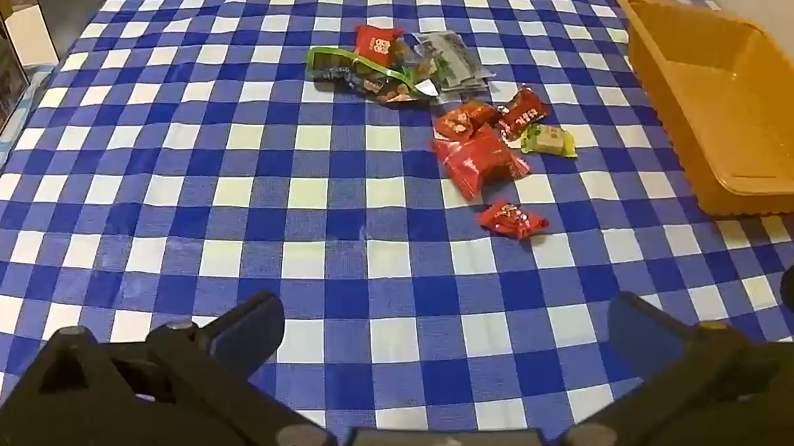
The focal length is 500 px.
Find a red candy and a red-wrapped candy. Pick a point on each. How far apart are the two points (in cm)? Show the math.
Red candy: pixel (502, 218), depth ≈ 33.7 cm
Red-wrapped candy: pixel (476, 160), depth ≈ 34.7 cm
Offset in the image plane ≈ 4.3 cm
Depth offset = 34.7 - 33.7 = 1.0 cm
Total distance = √(offset in the image plane² + depth offset²) = √(4.3² + 1.0²) = 4.4 cm
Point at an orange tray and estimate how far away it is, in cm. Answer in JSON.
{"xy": [757, 146], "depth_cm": 44.4}
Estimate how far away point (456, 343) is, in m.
0.28
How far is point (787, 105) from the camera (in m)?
0.45
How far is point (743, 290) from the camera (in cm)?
32.6
